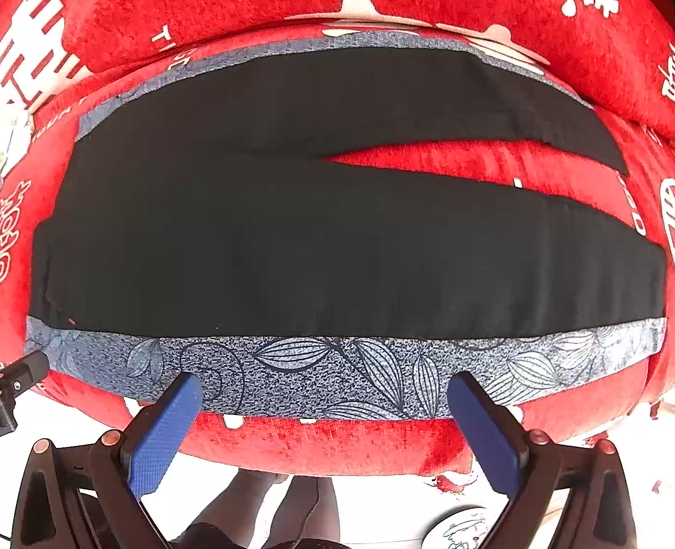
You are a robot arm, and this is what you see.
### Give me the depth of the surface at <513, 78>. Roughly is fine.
The depth is 23 centimeters.

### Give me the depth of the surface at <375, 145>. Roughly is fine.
The depth is 21 centimeters.

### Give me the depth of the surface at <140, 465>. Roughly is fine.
The depth is 6 centimeters.

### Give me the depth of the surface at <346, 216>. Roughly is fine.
The depth is 20 centimeters.

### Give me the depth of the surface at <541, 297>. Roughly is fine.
The depth is 19 centimeters.

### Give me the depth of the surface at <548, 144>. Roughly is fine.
The depth is 22 centimeters.

